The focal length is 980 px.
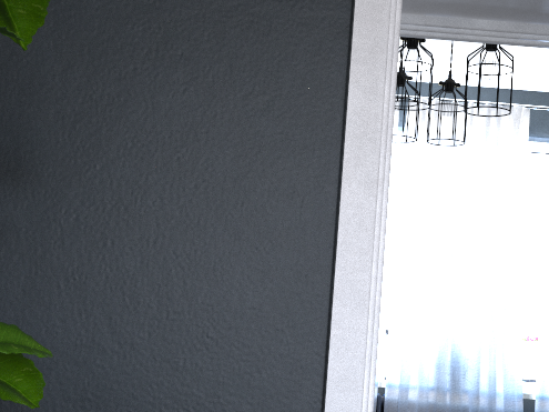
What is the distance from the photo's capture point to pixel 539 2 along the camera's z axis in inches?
114

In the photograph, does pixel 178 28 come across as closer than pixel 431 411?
Yes

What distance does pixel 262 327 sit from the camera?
2082 millimetres

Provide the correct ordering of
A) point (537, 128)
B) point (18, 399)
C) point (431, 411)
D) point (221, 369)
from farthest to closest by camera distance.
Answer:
point (537, 128) → point (431, 411) → point (221, 369) → point (18, 399)

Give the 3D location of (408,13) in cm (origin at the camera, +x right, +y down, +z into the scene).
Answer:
(42, -60, 309)

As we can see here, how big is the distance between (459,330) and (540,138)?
153 centimetres

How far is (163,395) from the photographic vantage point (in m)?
2.06

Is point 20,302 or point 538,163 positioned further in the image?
point 538,163

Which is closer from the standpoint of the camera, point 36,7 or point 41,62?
point 36,7

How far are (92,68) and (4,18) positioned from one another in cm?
85

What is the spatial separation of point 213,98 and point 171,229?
0.97 ft

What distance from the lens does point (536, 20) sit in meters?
3.06

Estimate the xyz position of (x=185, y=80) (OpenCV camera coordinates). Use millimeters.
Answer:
(-192, -271, 2132)

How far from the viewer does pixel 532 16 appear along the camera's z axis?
119 inches

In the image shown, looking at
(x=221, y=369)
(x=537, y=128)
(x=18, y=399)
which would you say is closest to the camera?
(x=18, y=399)

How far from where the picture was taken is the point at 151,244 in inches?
82.5

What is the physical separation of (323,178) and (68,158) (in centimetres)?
55

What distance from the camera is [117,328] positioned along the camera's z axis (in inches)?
81.7

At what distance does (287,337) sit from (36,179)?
635mm

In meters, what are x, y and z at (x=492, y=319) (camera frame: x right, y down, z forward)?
(1.46, 0.76, 6.56)

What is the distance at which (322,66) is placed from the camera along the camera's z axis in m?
2.14

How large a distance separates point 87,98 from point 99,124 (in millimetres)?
64

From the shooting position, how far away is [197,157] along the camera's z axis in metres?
2.12
